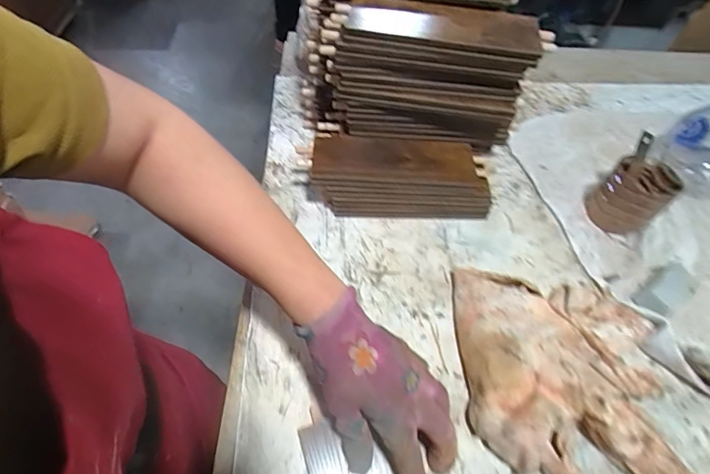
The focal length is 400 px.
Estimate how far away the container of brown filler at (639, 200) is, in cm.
46.6
